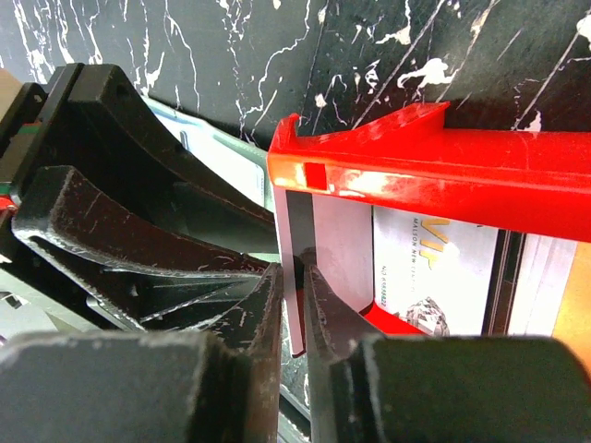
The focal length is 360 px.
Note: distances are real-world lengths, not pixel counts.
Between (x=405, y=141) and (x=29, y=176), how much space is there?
10.9 centimetres

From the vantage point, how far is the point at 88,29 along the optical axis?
0.942 ft

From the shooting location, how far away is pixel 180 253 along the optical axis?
0.134 m

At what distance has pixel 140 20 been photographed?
239 millimetres

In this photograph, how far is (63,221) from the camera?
0.096 metres

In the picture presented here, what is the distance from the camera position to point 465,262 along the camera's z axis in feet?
0.461

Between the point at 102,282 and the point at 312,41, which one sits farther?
the point at 312,41

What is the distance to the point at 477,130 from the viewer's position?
0.131 m

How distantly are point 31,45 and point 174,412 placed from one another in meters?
0.482

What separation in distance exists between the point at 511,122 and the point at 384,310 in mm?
103

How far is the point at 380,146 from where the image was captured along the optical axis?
0.097m

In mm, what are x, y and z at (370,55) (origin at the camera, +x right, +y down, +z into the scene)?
(30, -71, 149)

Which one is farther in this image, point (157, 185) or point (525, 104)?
point (157, 185)

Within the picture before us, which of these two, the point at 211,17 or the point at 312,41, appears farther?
the point at 211,17

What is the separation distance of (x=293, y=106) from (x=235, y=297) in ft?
0.331

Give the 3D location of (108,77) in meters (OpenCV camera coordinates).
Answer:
(-0.065, -0.050, 0.122)

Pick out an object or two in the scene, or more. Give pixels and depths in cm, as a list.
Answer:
- whitish VIP card (434, 268): 15.2 cm
- thin whitish card (284, 232): 13.3 cm
- red basket (443, 176): 7.4 cm

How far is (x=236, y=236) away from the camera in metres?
0.181
